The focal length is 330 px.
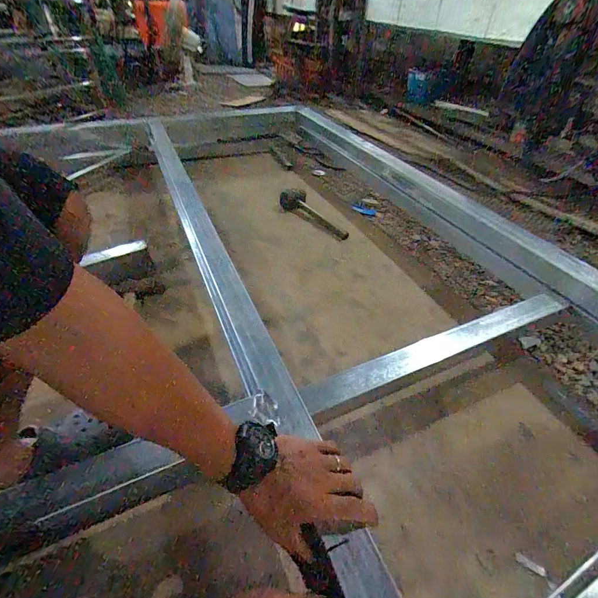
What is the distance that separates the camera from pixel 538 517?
53.5cm

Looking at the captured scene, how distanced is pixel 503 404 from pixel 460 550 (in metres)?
0.307

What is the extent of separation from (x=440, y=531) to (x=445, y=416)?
0.660ft

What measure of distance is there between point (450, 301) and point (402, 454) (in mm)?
632

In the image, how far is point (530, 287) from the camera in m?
0.889

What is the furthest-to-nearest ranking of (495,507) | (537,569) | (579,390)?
(579,390)
(495,507)
(537,569)

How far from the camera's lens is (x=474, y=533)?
0.510m

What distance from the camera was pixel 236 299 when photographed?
647mm

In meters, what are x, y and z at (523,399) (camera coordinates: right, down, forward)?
(0.478, 0.213, 0.694)

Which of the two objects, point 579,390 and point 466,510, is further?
point 579,390

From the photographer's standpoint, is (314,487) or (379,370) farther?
(379,370)

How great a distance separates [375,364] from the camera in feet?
1.853

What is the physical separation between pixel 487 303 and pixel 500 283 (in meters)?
0.070

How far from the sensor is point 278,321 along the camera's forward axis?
87.4cm

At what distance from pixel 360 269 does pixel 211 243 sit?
478 mm

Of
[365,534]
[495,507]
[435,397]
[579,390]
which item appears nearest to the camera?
[365,534]

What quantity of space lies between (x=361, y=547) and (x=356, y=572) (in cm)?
2.1

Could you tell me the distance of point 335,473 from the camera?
0.373 metres

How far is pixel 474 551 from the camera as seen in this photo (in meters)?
0.491

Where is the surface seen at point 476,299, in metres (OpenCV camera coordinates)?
(0.550, 0.000, 1.014)

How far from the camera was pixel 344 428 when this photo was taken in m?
0.619

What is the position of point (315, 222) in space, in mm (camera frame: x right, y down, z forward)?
(62, -279, 1208)
